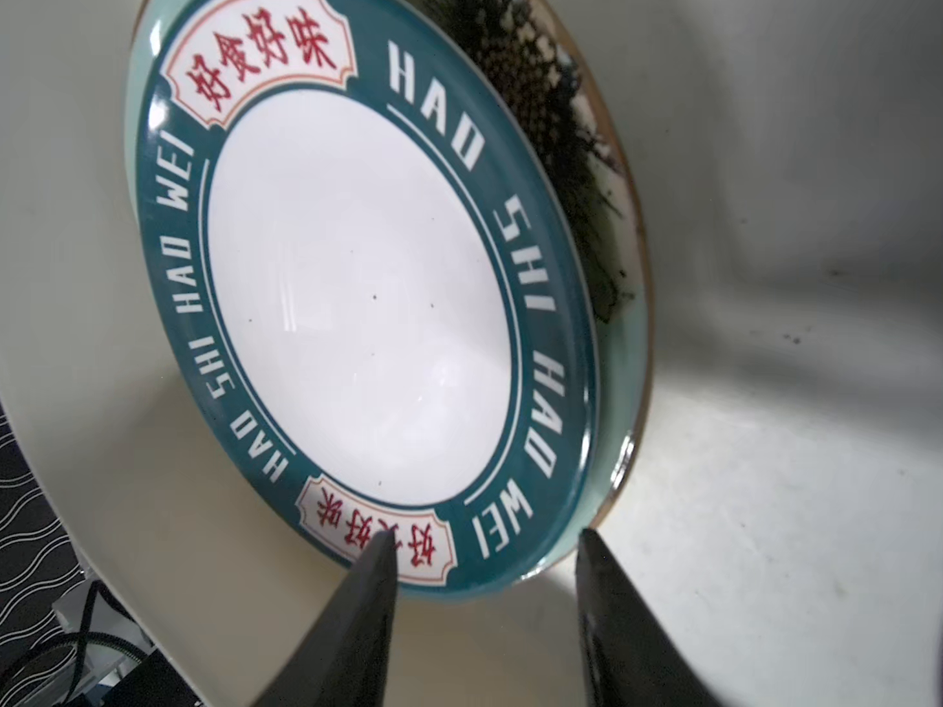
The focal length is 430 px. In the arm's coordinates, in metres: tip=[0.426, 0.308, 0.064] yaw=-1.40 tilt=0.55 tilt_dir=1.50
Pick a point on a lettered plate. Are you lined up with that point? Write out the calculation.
Lettered plate: at (356, 314)
Spot straight below the gripper: (528, 485)
Gap right in the image ≈ -0.064 m
Gap up in the image ≈ 0.030 m
Image right, in the arm's axes = (cos(yaw), sin(yaw)) = (cos(-1.40), sin(-1.40)) = (0.170, -0.985)
Image up, in the arm's axes = (-sin(yaw), cos(yaw)) = (0.985, 0.170)
Move = gap right × image right + gap up × image up = -0.064 × (0.170, -0.985) + 0.030 × (0.985, 0.170) = (0.019, 0.068) m
Goal = tip + move = (0.426, 0.308) + (0.019, 0.068) = (0.445, 0.376) m
Distance to move = √(0.019² + 0.068²) = 0.071 m
Lined up (within 0.02 m)? 0.071 ≥ 0.02, so no
